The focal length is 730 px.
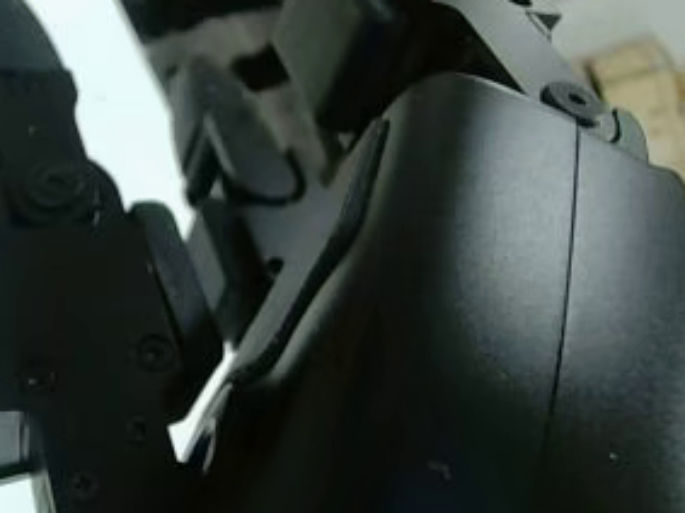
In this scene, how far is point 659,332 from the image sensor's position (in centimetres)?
7.1

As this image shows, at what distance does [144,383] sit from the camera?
0.237 ft

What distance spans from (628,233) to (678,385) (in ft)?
0.049

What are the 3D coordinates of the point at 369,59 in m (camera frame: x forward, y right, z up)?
(0.098, 0.003, 0.026)

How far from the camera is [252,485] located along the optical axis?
6.0 centimetres

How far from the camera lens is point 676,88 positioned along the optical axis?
3.342m

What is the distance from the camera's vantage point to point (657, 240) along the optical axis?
77mm

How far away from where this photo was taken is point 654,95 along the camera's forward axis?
11.101 feet

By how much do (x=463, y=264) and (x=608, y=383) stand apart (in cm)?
1.5

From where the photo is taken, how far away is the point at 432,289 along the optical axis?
6.4 centimetres

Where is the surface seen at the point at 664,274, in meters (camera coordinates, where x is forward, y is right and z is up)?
(0.075, 0.029, -0.002)

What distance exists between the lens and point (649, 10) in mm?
3374

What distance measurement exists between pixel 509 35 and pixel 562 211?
31 mm

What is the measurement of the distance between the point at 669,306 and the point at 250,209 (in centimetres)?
5.5

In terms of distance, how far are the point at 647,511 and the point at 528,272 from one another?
0.82 inches

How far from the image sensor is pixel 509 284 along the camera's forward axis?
0.067 metres

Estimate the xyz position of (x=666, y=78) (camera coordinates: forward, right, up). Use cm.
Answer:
(336.0, 133.3, 74.9)
